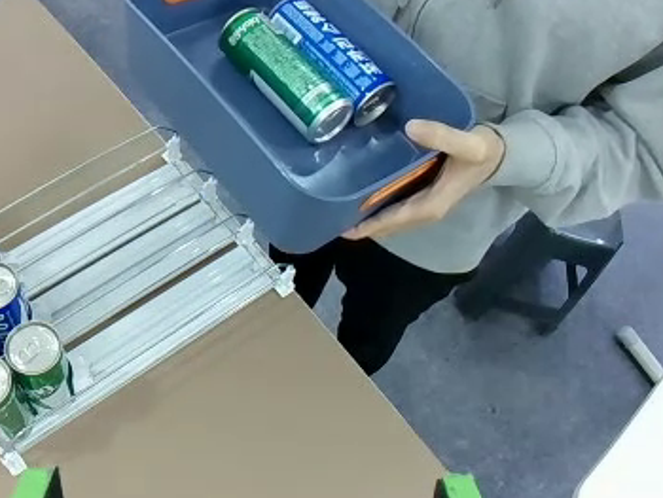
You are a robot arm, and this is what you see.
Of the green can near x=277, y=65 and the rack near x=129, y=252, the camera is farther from the rack.
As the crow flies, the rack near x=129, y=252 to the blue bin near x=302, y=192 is 34.2cm.
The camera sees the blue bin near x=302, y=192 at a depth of 49.2cm.
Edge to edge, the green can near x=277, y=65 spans 5.0cm.
